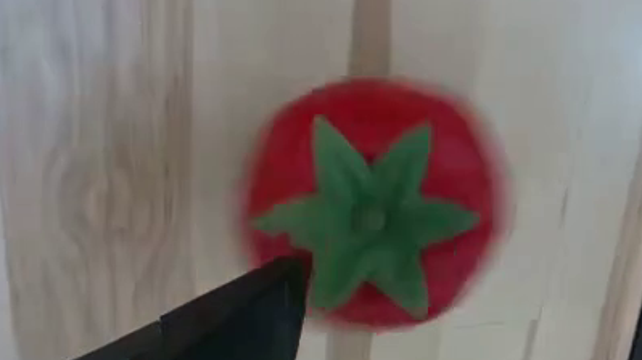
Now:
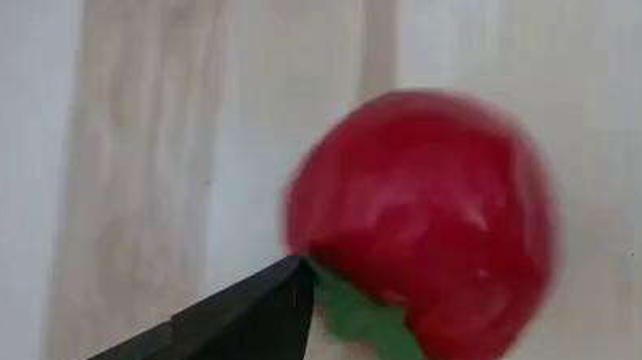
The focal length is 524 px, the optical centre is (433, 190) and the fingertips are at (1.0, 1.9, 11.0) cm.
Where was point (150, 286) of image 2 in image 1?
[130, 229]
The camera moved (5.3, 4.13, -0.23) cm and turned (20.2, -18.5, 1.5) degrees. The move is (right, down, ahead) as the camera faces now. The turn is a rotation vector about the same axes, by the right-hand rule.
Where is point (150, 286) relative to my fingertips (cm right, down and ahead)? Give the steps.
Same point in image 1: (130, 229)
Lens distortion: small
Without the rotation = (130, 229) rotated by (-20.2, 18.5, -1.5) degrees = (314, 418)
Shift in x = 314 - 150 = 164 px
Pixels from centre = 314 - 433 = -119 px
Depth = (focal length * move right - pixels from centre * move ahead) / shift = (524 * 5.3 - (-119) * (-0.23)) / 164 = (2777.2 - 27.37) / 164 = 2749.83 / 164 = 16.8 cm
Right of the camera = (x - centre x) * depth / focal length = (150 - 433) * 16.8 / 524 = -9.1 cm
Down from the camera = (y - centre y) * depth / focal length = (286 - 190) * 16.8 / 524 = 3.1 cm
From the fingertips = (right, down, depth) - fingertips = (-9.1, 3.1, 16.8) - (1.0, 1.9, 11.0) = (-10.1, 1.2, 5.8) cm
Between the fingers? no
